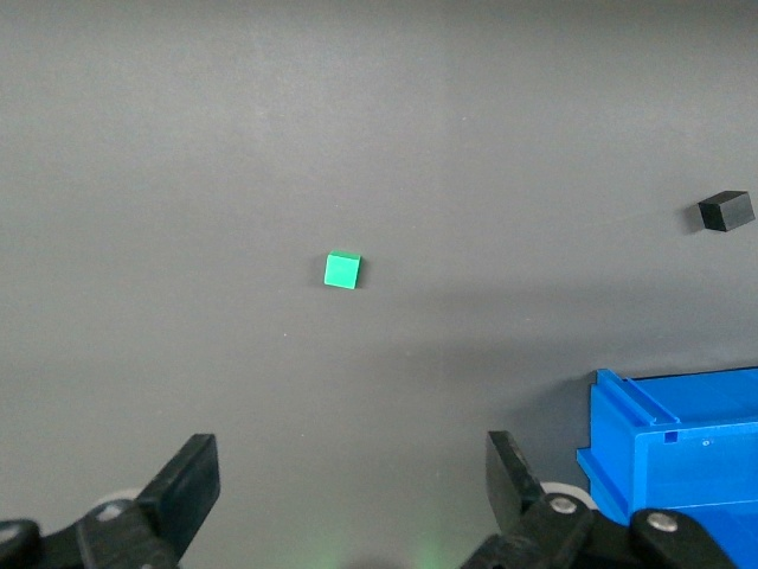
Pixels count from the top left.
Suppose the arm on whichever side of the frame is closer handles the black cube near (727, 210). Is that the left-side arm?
No
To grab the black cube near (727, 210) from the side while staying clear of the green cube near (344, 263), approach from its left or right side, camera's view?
Right
